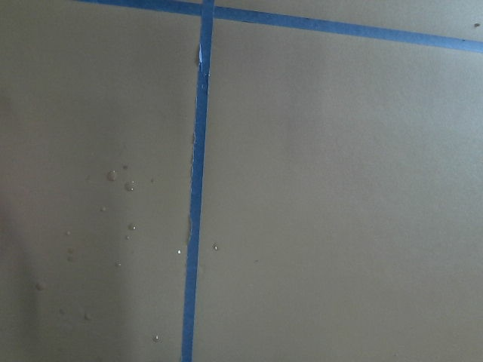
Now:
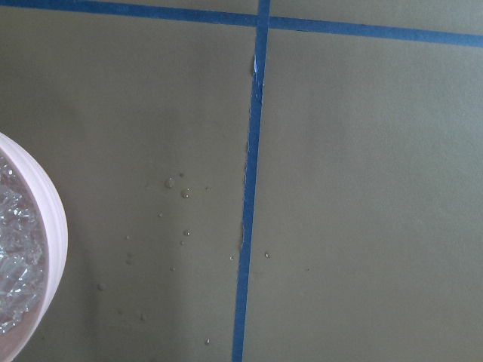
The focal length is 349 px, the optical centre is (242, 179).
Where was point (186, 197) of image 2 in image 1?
[130, 190]
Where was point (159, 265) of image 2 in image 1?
[103, 261]
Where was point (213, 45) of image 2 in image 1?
[156, 33]
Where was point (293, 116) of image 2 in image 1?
[240, 107]
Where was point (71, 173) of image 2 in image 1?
[4, 165]
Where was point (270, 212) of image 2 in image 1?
[218, 204]
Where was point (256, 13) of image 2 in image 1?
[200, 2]
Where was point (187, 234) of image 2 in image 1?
[132, 228]
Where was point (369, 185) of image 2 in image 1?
[314, 176]
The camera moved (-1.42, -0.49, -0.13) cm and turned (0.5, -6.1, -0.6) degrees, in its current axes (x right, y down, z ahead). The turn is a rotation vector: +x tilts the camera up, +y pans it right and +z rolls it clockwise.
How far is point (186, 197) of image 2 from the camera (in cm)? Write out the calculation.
Same point in image 1: (130, 190)
Lens distortion: small
With the camera's turn undone = (130, 190) rotated by (-0.5, 6.1, 0.6) degrees = (170, 192)
Shift in x = 170 - 186 = -16 px
Pixels from centre = 170 - 242 = -72 px
Depth = (focal length × move right - pixels from centre × move ahead) / shift = (349 × (-1.42) - (-72) × (-0.13)) / (-16) = (-495.58 - 9.36) / (-16) = -504.94 / (-16) = 31.6 cm
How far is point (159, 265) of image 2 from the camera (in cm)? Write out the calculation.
Same point in image 1: (103, 261)
Lens distortion: small
With the camera's turn undone = (103, 261) rotated by (-0.5, 6.1, 0.6) degrees = (143, 260)
Shift in x = 143 - 159 = -16 px
Pixels from centre = 143 - 242 = -99 px
Depth = (focal length × move right - pixels from centre × move ahead) / shift = (349 × (-1.42) - (-99) × (-0.13)) / (-16) = (-495.58 - 12.87) / (-16) = -508.45 / (-16) = 31.8 cm
